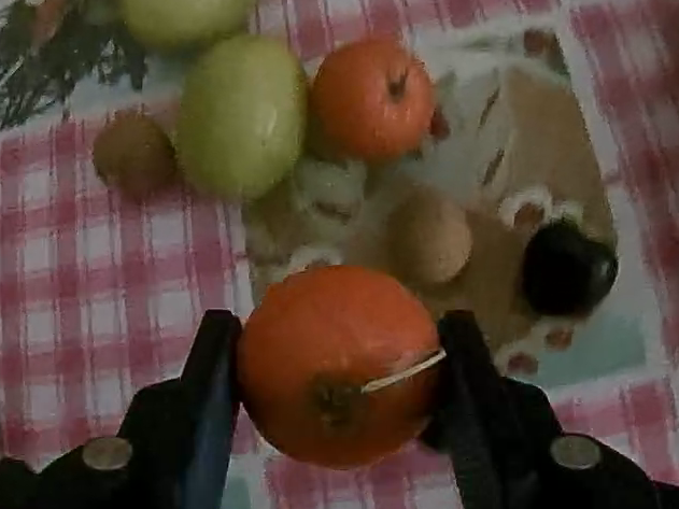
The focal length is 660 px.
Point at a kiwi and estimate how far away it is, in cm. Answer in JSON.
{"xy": [429, 237], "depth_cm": 17.7}
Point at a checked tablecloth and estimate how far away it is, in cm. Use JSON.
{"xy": [78, 240], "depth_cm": 21.9}
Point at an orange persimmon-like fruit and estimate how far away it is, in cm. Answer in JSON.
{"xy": [338, 366], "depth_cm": 10.1}
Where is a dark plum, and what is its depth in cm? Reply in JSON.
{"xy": [569, 269], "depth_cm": 16.8}
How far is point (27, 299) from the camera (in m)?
0.214
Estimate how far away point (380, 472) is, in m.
0.176
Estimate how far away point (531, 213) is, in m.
0.195
